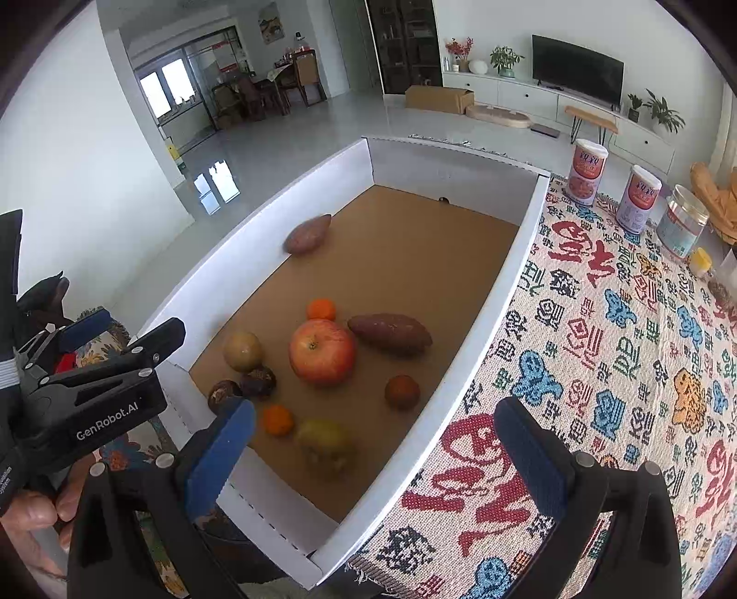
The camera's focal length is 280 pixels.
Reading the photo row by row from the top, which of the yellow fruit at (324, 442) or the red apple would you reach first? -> the red apple
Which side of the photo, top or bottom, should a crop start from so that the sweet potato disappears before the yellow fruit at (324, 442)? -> top
